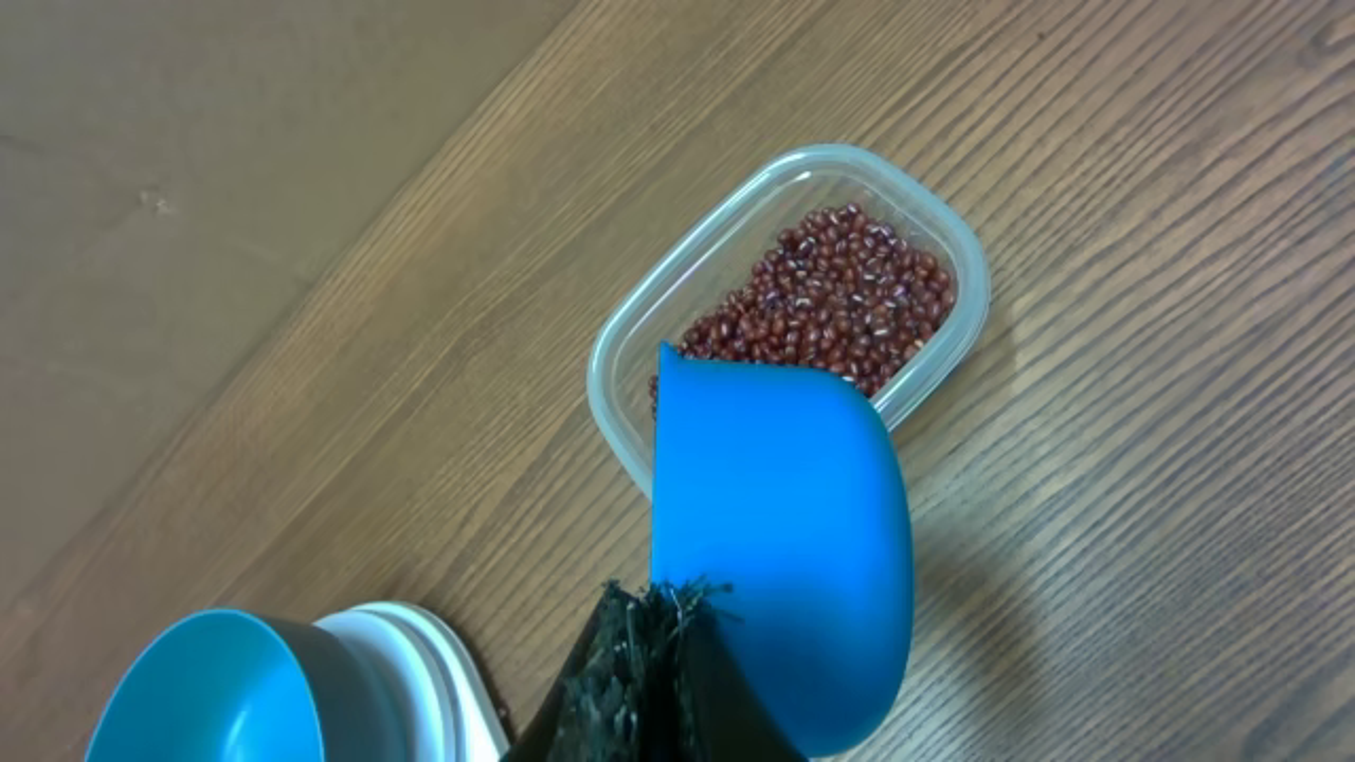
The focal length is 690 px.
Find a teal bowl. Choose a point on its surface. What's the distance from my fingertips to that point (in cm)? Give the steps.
Where the fingertips would meet: at (670, 629), depth ≈ 9.5 cm
Teal bowl: at (246, 688), depth ≈ 36.0 cm
Ahead = object depth - fingertip depth = 36.0 - 9.5 = 26.5 cm
Right of the fingertips ≈ -22.4 cm
Down from the fingertips ≈ 13.0 cm
Total distance = √(ahead² + right² + down²) = √(26.5² + (-22.4)² + 13.0²) = 37.1 cm
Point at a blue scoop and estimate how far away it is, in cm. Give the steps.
Position in the image: (778, 479)
Edge pixels: (653, 550), (911, 550)
Apparent size = 911 - 653 = 258 px
True size ≈ 4.3 cm
Depth = focal length · true size / apparent size = 690 · 4.3 / 258 = 11.5 cm
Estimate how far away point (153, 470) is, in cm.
55.2
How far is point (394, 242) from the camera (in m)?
0.50
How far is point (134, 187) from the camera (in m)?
0.42
